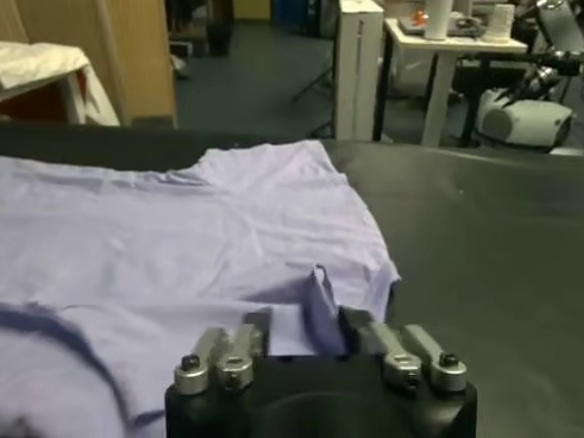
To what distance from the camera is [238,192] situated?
1.375ft

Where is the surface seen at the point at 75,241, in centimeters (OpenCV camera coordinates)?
(-19.4, 2.0, 34.6)

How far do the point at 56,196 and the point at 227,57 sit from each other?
4653 millimetres

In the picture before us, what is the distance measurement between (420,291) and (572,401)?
11.3cm

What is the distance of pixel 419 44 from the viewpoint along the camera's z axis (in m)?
1.14

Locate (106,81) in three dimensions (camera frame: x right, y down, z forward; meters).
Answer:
(-0.998, -0.737, 2.094)

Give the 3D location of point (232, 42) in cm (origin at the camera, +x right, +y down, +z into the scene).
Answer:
(-82.0, -242.6, 540.3)

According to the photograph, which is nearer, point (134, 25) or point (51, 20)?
point (51, 20)

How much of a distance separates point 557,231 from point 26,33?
8.454 ft

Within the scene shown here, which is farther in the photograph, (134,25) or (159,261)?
(134,25)

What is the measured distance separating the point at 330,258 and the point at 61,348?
204 mm

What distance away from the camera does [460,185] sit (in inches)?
17.26

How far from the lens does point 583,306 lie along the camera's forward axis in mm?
290

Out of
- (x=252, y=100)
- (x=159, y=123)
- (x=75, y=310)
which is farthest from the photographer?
(x=252, y=100)

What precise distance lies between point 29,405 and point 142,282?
104 millimetres

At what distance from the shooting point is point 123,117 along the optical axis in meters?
2.19

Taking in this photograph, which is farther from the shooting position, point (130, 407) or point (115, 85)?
point (115, 85)

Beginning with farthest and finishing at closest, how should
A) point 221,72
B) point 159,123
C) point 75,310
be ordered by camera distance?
point 221,72
point 159,123
point 75,310

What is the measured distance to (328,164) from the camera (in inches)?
18.71

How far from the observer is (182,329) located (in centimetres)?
26.7

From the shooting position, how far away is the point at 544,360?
251mm

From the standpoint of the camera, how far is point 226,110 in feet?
10.13

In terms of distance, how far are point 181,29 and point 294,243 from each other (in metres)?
5.56
